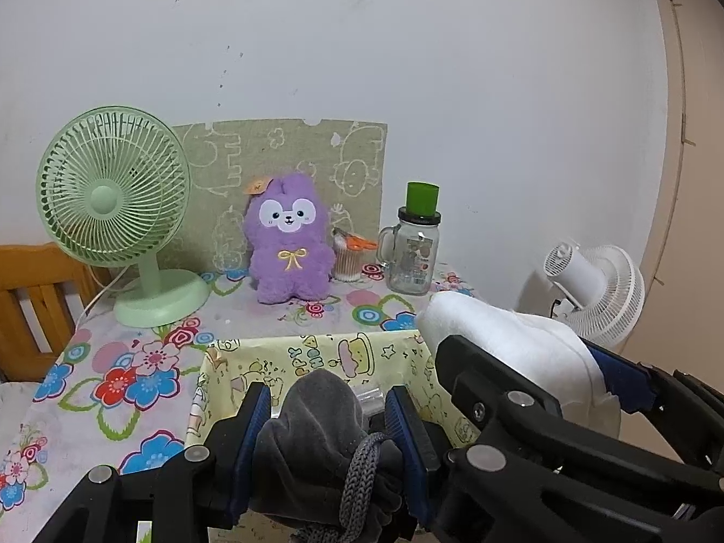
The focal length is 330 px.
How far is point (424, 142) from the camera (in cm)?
56.7
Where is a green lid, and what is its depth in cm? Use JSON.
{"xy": [422, 195], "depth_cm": 48.3}
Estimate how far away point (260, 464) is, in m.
0.08
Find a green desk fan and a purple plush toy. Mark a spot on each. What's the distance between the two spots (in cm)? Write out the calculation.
Green desk fan: pixel (113, 178), depth ≈ 30.8 cm
Purple plush toy: pixel (284, 221), depth ≈ 50.6 cm
Gap across the image ≈ 18.3 cm
Depth gap = 50.6 - 30.8 = 19.8 cm
Distance = √(gap across the image² + depth gap²) = √(18.3² + 19.8²) = 27.0 cm
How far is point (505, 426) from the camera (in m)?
0.06
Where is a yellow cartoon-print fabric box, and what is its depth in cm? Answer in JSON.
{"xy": [389, 358], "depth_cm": 30.3}
